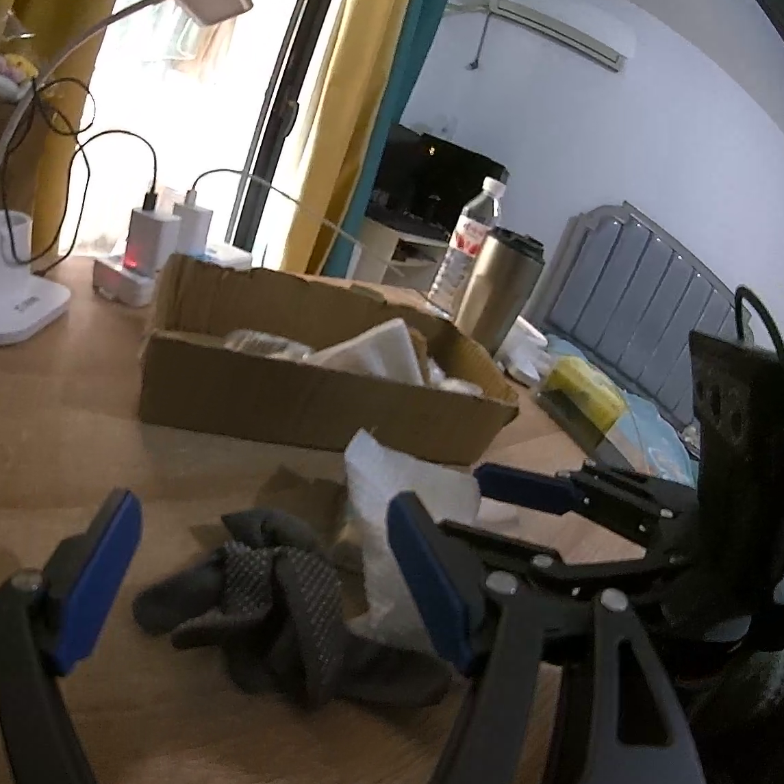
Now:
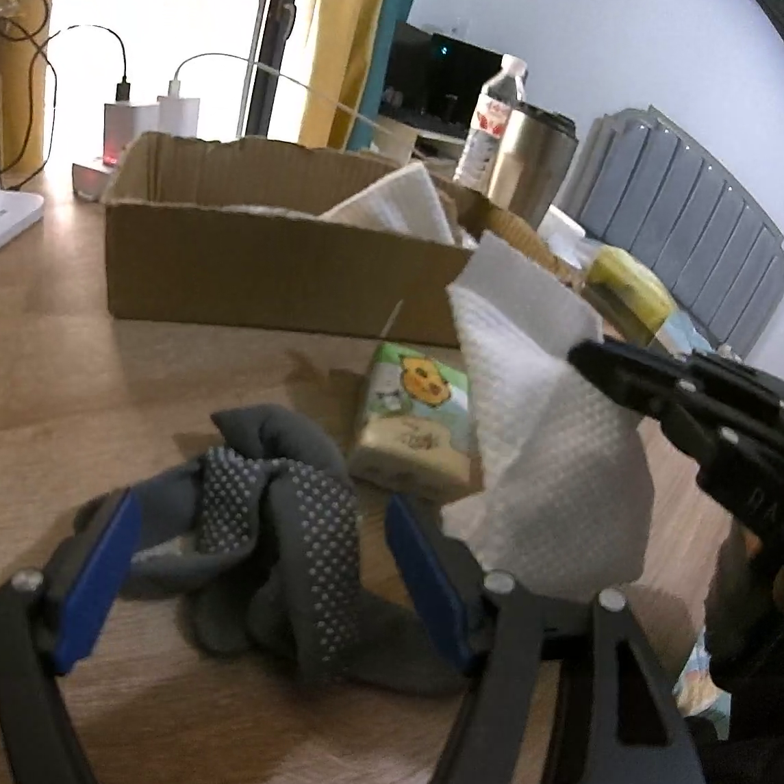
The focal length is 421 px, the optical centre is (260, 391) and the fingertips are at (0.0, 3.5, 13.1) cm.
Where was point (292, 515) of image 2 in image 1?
[294, 583]
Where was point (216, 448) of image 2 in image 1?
[230, 542]
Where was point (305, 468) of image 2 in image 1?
[299, 552]
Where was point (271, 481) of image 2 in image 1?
[275, 562]
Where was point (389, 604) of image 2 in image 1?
[369, 642]
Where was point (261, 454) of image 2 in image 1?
[264, 544]
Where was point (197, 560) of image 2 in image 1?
[227, 619]
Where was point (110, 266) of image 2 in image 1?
[146, 382]
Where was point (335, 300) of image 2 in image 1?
[324, 423]
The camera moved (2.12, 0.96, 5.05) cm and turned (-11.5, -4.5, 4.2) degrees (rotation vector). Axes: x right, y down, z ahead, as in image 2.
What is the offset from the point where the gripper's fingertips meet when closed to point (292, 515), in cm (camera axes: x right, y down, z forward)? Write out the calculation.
Match in image 1: (294, 583)
Lens distortion: too large to triangulate
Estimated depth ≈ 11.5 cm
Right of the camera = (x - centre x) × depth / focal length = (292 - 260) × 11.5 / 421 = 0.9 cm
Down from the camera = (y - centre y) × depth / focal length = (515 - 391) × 11.5 / 421 = 3.4 cm
Offset = (right, down, depth) - fingertips = (0.9, 3.4, 11.5) - (0.0, 3.5, 13.1) = (0.9, -0.1, -1.6) cm
Between the fingers? yes
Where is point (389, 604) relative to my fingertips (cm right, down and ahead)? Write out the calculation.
Match in image 1: (369, 642)
Lens distortion: too large to triangulate
Estimated depth ≈ 11.5 cm
Right of the camera ≈ 4.0 cm
Down from the camera ≈ 6.7 cm
Offset = (right, down, depth) - fingertips = (4.0, 6.7, 11.5) - (0.0, 3.5, 13.1) = (4.0, 3.2, -1.6) cm
Between the fingers? no
